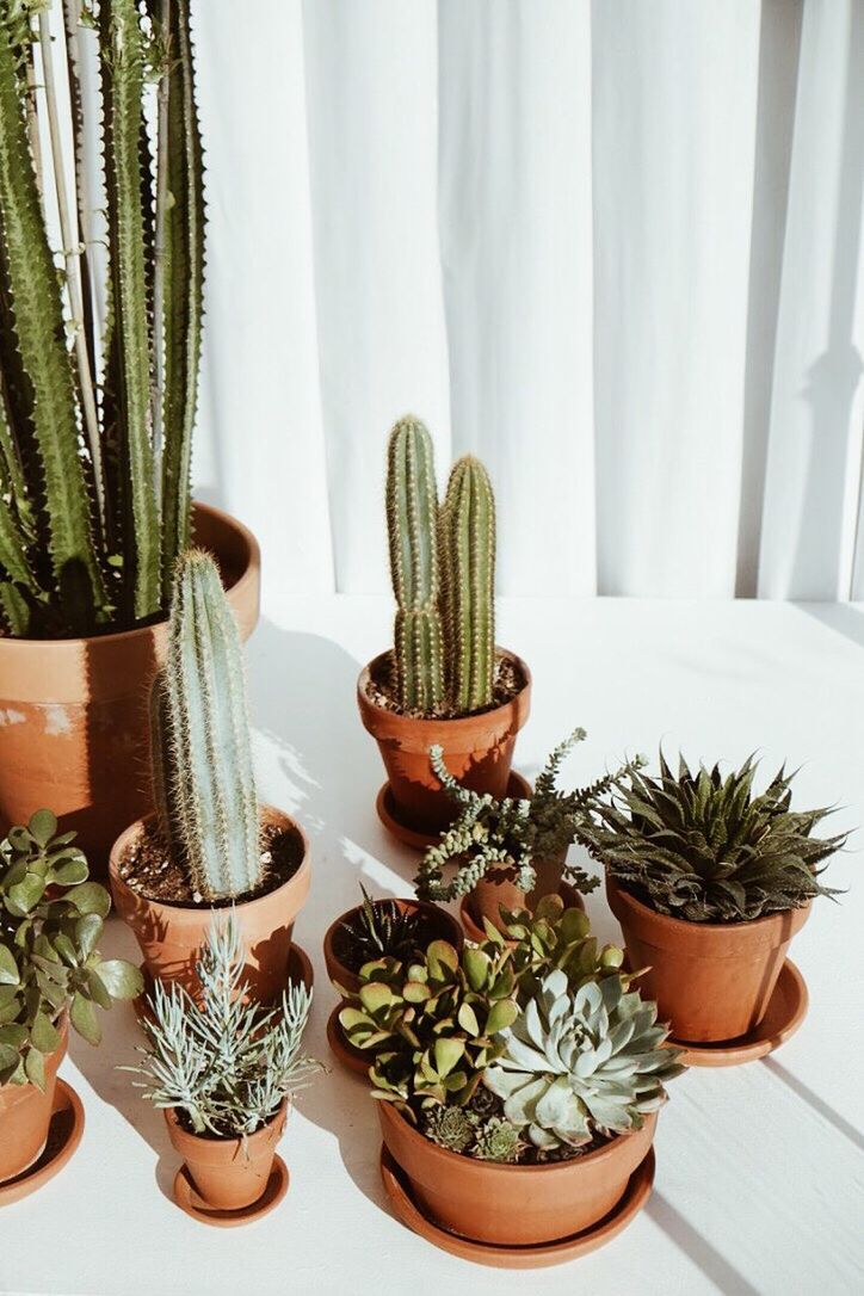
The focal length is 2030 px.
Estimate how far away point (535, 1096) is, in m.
1.117
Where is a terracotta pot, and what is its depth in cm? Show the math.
Location: (513, 1185)
Endpoints: (409, 1179), (624, 1190)
Apparent span = √((624 − 409)² + (1190 − 1179)²) = 215 px
Real span ≈ 11.9 cm
Depth = focal length × real span ÷ apparent span = 2030 × 11.9 ÷ 215 = 112.4 cm
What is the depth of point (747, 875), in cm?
122.5
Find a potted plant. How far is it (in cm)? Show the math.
Location: (207, 807)
Endpoints: (191, 550), (191, 989)
Apparent span = 989 − 550 = 439 px
Real span ≈ 26.5 cm
Depth = focal length × real span ÷ apparent span = 2030 × 26.5 ÷ 439 = 122.5 cm
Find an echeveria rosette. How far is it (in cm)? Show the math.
Location: (581, 1063)
Endpoints: (504, 1102), (662, 1026)
Apparent span = √((662 − 504)² + (1102 − 1026)²) = 175 px
Real span ≈ 9.7 cm
Depth = focal length × real span ÷ apparent span = 2030 × 9.7 ÷ 175 = 112.5 cm
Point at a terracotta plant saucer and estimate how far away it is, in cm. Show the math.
Location: (518, 1252)
Endpoints: (402, 1221), (627, 1223)
Apparent span = √((627 − 402)² + (1223 − 1221)²) = 225 px
Real span ≈ 12.7 cm
Depth = focal length × real span ÷ apparent span = 2030 × 12.7 ÷ 225 = 114.6 cm
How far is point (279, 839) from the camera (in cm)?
129.7
